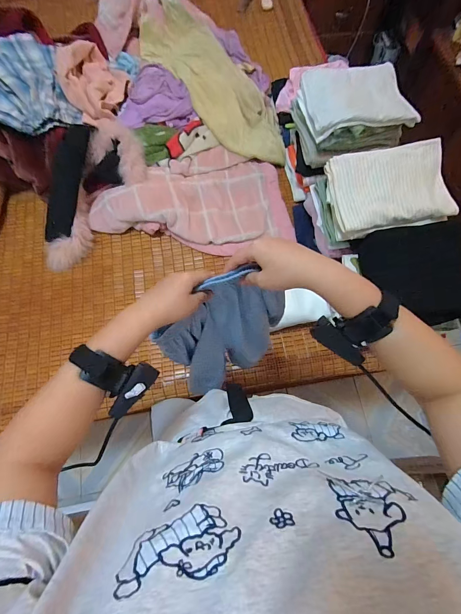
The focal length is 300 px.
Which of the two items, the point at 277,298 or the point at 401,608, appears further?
the point at 277,298

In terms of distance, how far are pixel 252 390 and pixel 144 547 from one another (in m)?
0.69

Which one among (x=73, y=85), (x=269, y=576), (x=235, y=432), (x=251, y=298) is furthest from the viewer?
(x=73, y=85)

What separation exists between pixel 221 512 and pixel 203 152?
107.5cm

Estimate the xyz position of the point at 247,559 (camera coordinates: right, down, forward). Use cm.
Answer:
(1.1, 15.8, 18.7)

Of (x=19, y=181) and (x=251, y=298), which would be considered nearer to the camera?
(x=251, y=298)

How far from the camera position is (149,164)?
3.288ft

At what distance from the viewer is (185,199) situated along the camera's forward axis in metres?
0.97

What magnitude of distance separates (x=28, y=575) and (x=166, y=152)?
1089 millimetres

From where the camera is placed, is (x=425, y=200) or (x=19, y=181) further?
(x=19, y=181)

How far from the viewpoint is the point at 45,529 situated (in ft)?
0.73

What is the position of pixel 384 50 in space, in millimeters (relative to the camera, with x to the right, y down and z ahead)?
(951, -1590, 1850)

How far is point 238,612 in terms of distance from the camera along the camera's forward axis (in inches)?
6.30

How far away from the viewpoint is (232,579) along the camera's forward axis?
0.574ft

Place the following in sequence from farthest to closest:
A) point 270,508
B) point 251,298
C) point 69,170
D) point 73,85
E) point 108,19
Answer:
point 108,19
point 73,85
point 69,170
point 251,298
point 270,508

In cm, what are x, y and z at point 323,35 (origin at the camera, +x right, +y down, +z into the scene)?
(56.9, -165.8, 182.6)

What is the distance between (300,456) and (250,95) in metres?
1.24

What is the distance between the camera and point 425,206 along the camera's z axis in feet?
2.48

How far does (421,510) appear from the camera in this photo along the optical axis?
0.21 metres

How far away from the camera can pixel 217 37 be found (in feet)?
4.01

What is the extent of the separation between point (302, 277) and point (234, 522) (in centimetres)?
24.5

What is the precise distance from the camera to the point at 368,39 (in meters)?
1.69

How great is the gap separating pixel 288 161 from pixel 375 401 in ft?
3.30
